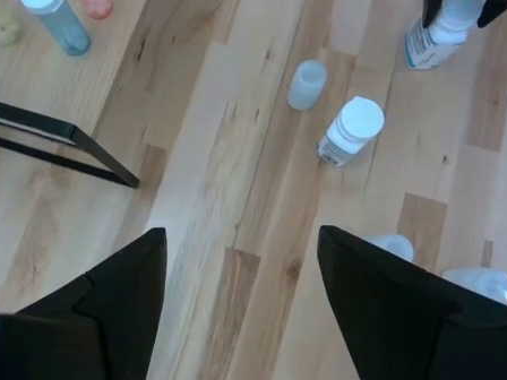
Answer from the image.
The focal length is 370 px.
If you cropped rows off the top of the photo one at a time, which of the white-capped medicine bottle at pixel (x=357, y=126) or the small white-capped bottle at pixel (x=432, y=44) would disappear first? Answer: the small white-capped bottle
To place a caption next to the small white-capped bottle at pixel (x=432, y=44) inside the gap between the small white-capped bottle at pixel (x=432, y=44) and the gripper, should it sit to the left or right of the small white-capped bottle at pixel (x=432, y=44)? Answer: left
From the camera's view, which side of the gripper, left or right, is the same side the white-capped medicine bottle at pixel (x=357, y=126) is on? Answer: right
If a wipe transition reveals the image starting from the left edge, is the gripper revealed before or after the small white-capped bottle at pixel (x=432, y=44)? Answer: before
